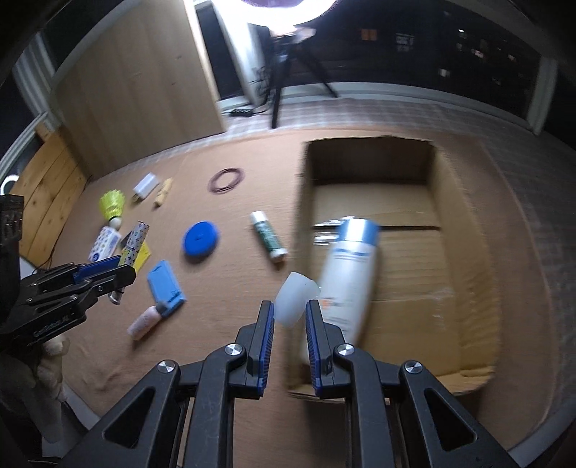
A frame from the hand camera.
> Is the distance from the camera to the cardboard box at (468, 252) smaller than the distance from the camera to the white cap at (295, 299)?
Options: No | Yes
No
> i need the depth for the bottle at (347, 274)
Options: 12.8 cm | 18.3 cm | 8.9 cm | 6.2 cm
18.3 cm
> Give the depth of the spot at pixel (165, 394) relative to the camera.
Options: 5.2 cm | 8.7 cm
5.2 cm
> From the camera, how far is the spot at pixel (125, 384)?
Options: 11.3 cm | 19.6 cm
19.6 cm
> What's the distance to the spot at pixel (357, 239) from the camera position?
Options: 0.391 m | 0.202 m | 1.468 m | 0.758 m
0.202 m
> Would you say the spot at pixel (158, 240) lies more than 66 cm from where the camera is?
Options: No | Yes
No
